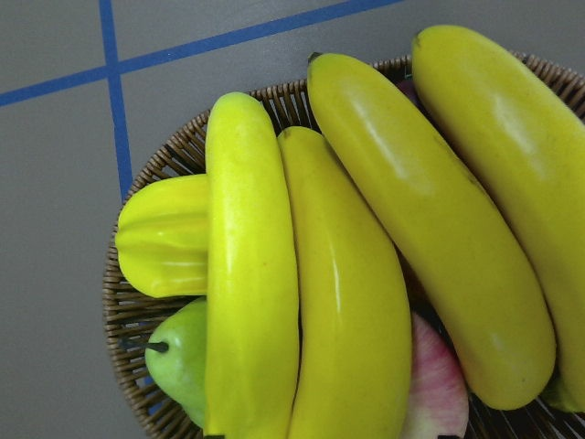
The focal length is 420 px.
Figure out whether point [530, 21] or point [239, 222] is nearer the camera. point [239, 222]
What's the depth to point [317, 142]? 191 millimetres
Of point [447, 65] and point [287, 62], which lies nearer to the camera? point [447, 65]
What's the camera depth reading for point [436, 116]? 177 millimetres
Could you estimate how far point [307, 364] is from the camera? 152 millimetres
